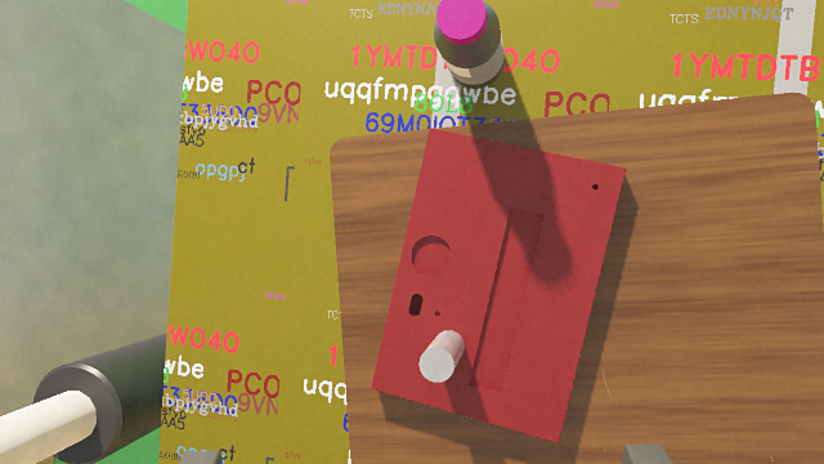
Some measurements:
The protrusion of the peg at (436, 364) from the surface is 6 cm.
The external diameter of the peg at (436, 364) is 2 cm.
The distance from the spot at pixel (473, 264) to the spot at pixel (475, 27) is 18 cm.
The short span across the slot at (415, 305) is 1 cm.
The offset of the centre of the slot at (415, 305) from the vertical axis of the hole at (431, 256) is 4 cm.
